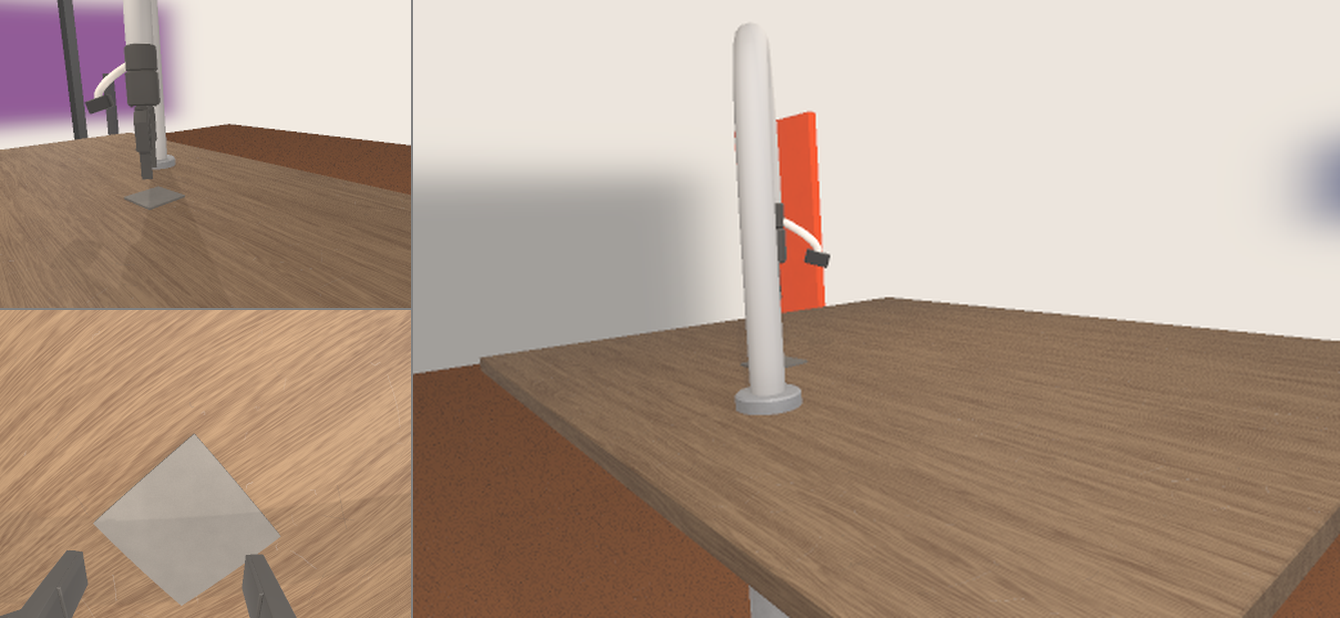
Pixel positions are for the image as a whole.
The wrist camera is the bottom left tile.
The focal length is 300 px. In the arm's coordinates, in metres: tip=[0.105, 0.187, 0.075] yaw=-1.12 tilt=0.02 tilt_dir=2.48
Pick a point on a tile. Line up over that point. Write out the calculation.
Tile: pixel (187, 523)
Going straight down, the gripper lands at: (170, 526)
Offset right in the image ≈ 0.010 m
Offset up in the image ≈ 0.002 m
Image right, in the arm's axes = (cos(yaw), sin(yaw)) = (cos(-1.12), sin(-1.12)) = (0.436, -0.900)
Image up, in the arm's axes = (-sin(yaw), cos(yaw)) = (0.900, 0.436)
Move = offset right · image right + offset up · image up = 0.010 · (0.436, -0.900) + 0.002 · (0.900, 0.436) = (0.006, -0.008) m
Target = tip + move = (0.105, 0.187) + (0.006, -0.008) = (0.111, 0.179) m
Length of the move = √(0.006² + (-0.008)²) = 0.010 m
Already lined up (within 0.02 m)? 0.010 < 0.02, so yes
